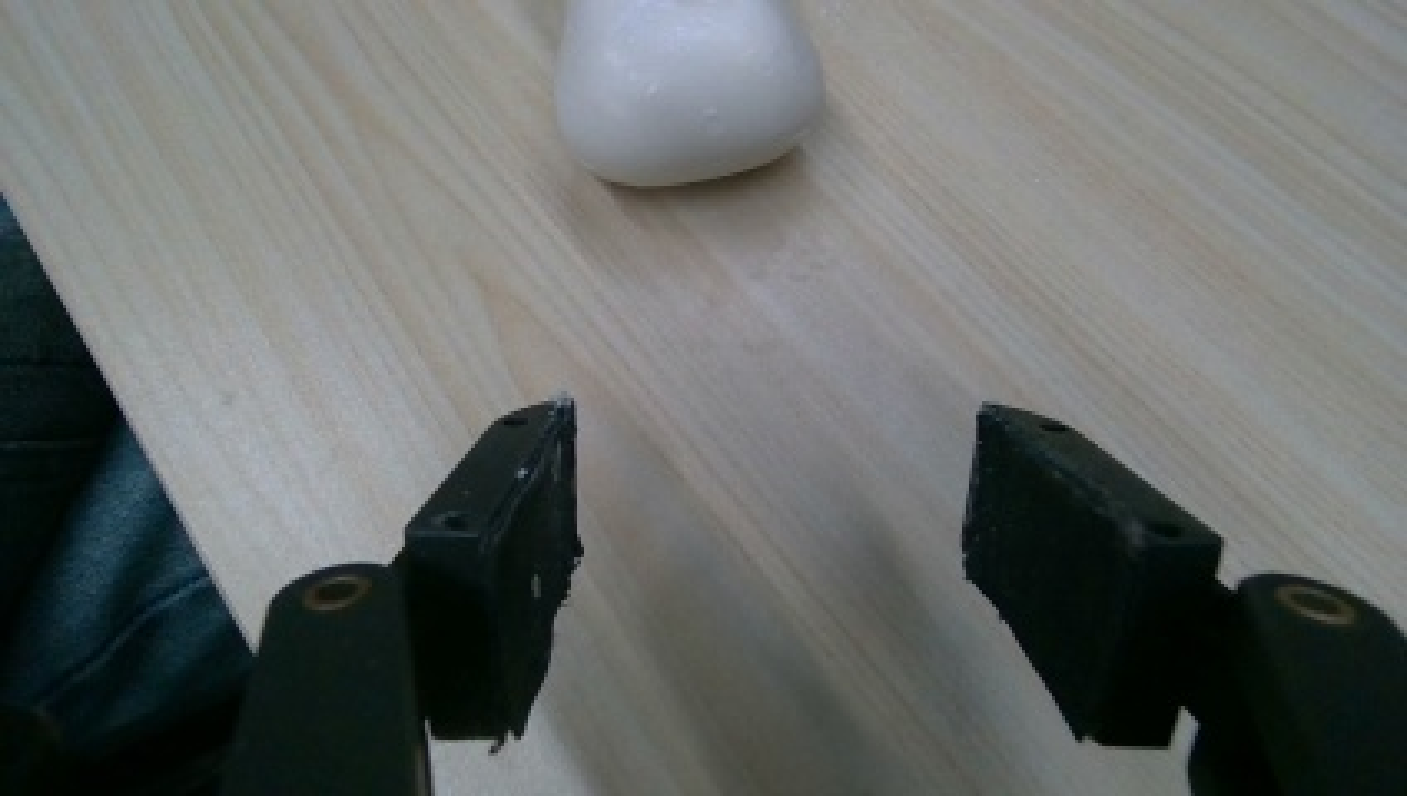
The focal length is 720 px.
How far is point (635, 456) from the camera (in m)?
0.135
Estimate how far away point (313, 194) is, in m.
0.154
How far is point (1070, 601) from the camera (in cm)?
7.5
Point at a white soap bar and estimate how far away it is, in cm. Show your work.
Location: (691, 87)
Edges: (559, 92), (821, 92)
Size in the image = 821 − 559 = 262 px
Physical size ≈ 4.9 cm
Distance = focal length × physical size / size in the image = 720 × 4.9 / 262 = 13.5 cm
